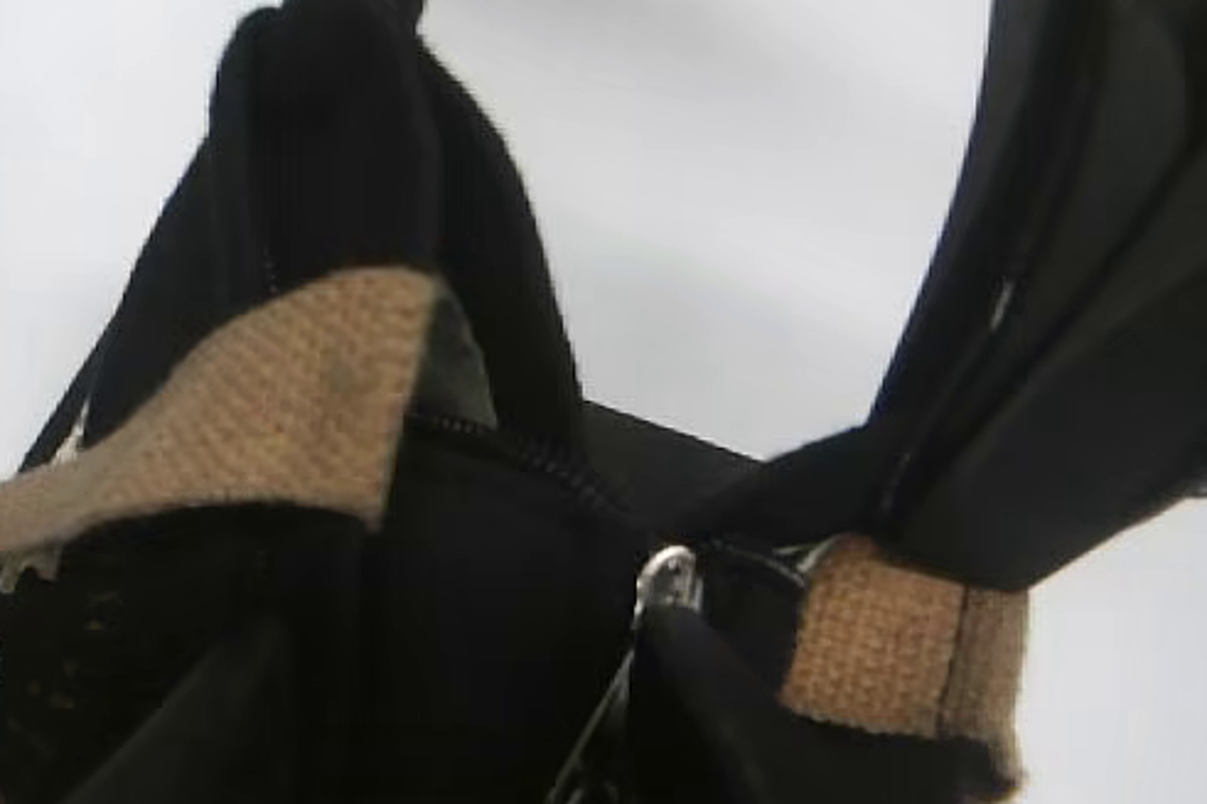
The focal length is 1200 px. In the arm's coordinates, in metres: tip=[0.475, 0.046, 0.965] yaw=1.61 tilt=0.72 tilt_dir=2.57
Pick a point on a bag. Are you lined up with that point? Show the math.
Bag: pixel (158, 788)
Going straight down, the gripper lands at: (470, 720)
Error right in the image ≈ -0.036 m
Error up in the image ≈ -0.003 m
Image right, in the arm's axes = (cos(yaw), sin(yaw)) = (cos(1.61), sin(1.61)) = (-0.039, 0.999)
Image up, in the arm's axes = (-sin(yaw), cos(yaw)) = (-0.999, -0.039)
Move = error right × image right + error up × image up = -0.036 × (-0.039, 0.999) + (-0.003) × (-0.999, -0.039) = (0.004, -0.036) m
New position = tip + move = (0.475, 0.046) + (0.004, -0.036) = (0.479, 0.010) m
Distance to move = √(0.004² + (-0.036)²) = 0.036 m
Lined up (within 0.02 m)? 0.036 ≥ 0.02, so no
